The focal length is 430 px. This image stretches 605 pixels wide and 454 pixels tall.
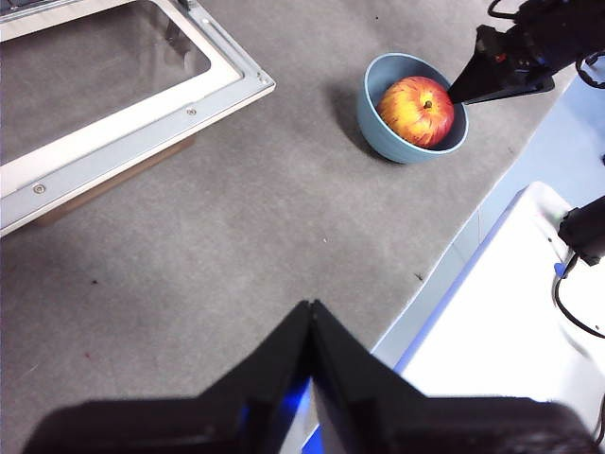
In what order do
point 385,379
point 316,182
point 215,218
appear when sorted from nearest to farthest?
1. point 385,379
2. point 215,218
3. point 316,182

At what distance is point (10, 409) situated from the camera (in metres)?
0.253

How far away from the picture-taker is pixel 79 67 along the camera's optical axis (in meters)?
0.361

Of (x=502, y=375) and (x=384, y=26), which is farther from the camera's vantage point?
(x=384, y=26)

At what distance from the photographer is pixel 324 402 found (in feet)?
0.324

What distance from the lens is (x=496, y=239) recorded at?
470 millimetres

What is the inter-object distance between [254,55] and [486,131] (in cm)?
29.9

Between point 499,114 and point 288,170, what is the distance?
0.327m

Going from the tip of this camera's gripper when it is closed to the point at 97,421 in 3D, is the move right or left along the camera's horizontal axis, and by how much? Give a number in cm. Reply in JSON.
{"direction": "left", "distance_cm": 2.8}

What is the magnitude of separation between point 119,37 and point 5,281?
23.5cm

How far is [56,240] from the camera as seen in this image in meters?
0.301

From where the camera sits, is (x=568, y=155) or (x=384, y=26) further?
(x=568, y=155)

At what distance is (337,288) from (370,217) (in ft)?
0.282

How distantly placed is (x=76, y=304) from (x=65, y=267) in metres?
0.027

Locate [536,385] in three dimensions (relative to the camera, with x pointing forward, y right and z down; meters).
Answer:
(0.410, 0.215, 0.150)

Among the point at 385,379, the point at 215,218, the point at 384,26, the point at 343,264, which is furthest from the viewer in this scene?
the point at 384,26

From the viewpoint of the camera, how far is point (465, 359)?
1.280 ft

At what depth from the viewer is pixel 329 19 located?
51.1 cm

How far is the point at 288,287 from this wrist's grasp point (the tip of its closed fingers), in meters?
0.231

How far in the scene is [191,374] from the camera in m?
0.299

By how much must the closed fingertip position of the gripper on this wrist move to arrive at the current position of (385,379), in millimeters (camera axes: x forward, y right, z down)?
(-39, 14, 0)

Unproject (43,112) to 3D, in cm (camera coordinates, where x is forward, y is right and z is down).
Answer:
(33.4, -20.7, -9.0)

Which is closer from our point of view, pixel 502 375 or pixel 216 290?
pixel 216 290

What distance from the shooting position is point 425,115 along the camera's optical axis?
0.426 m

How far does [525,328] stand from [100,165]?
1.342 feet

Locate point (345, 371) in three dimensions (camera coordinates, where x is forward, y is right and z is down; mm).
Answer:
(87, 7, 29)

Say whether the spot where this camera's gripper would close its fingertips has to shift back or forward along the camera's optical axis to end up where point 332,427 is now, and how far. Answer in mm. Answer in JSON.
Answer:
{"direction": "back", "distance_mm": 33}
